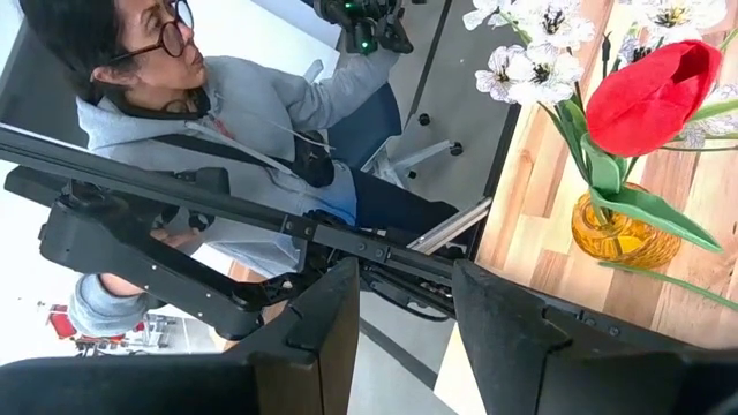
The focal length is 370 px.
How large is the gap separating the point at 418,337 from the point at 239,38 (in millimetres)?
2514

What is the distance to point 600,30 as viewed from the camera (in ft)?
1.565

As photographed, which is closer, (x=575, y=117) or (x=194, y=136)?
(x=575, y=117)

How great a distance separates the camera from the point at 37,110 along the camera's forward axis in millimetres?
2298

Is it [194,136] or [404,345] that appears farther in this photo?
[404,345]

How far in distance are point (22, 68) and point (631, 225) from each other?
3.203 m

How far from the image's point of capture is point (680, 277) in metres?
0.336

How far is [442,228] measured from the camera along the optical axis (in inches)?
20.01

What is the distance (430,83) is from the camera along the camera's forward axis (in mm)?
2186

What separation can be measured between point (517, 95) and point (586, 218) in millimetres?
190

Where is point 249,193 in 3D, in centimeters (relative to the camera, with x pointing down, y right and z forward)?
(-2.3, -20.1, 58.4)

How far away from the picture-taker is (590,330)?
6.4cm

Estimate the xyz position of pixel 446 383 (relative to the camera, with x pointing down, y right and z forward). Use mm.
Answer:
(239, 93, 506)

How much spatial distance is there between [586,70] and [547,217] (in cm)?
19.8

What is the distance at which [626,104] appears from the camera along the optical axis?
12.1 centimetres

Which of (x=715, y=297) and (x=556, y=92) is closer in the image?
(x=556, y=92)

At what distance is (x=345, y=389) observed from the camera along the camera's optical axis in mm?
83
